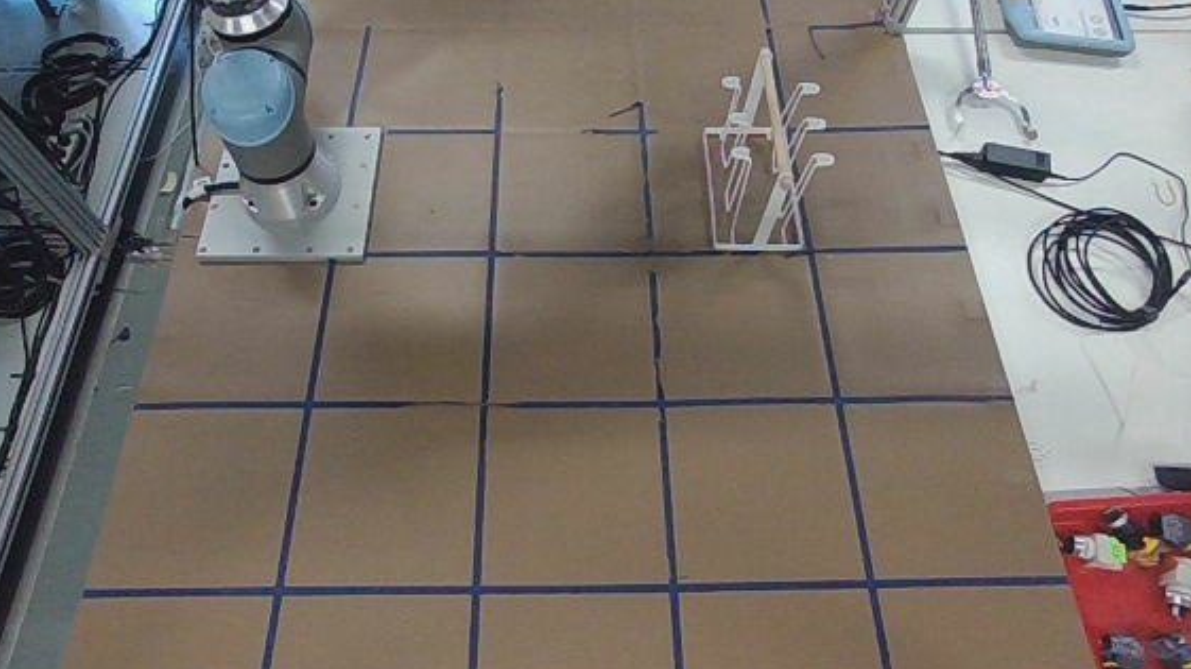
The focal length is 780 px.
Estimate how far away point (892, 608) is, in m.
0.928
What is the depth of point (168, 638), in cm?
92.0
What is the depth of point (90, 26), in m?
2.358
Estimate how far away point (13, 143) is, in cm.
166.9
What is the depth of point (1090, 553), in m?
1.002
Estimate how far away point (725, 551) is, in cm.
96.3
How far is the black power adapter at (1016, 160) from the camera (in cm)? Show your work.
Edge pixels: (981, 153), (1052, 167)
True span ≈ 11.7 cm
Span in pixels = √((1052 − 981)² + (167 − 153)²) = 72 px
Distance from the camera = focal length × true span / span in pixels = 780 × 11.7 / 72 = 126.8 cm
